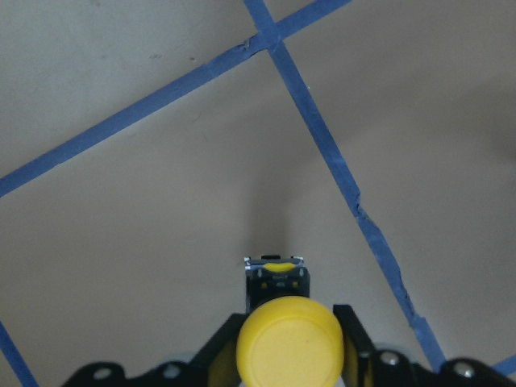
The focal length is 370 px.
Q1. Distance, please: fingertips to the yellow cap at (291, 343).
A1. 30 millimeters.

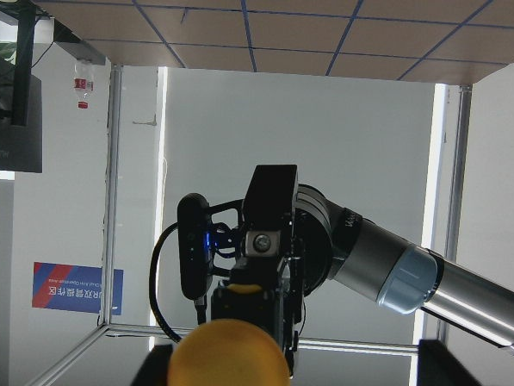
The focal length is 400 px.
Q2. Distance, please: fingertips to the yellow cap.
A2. 43 millimeters.

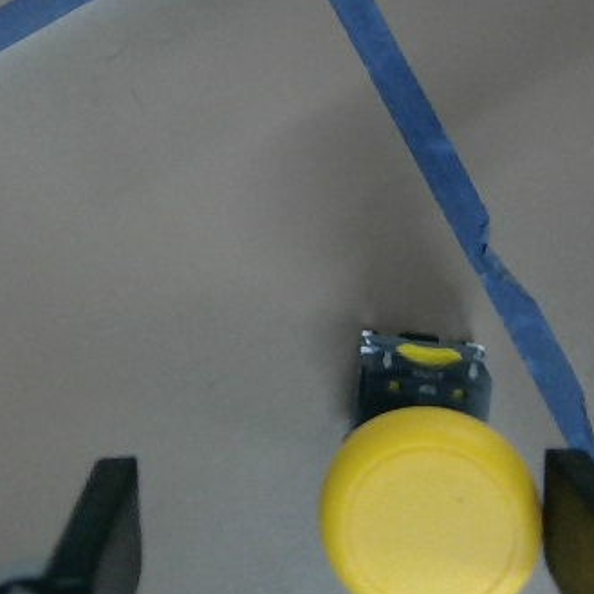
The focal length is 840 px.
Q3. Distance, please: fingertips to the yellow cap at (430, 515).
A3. 18 millimeters.

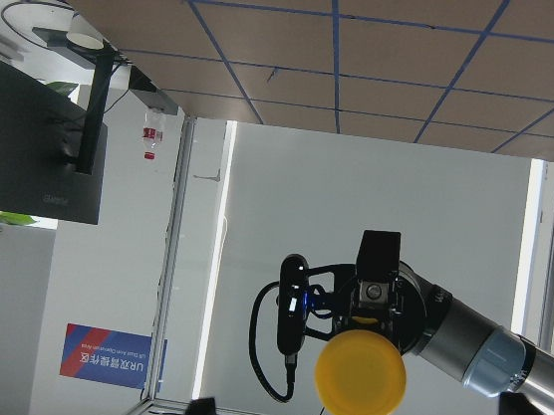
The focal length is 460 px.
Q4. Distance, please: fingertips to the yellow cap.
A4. 45 millimeters.

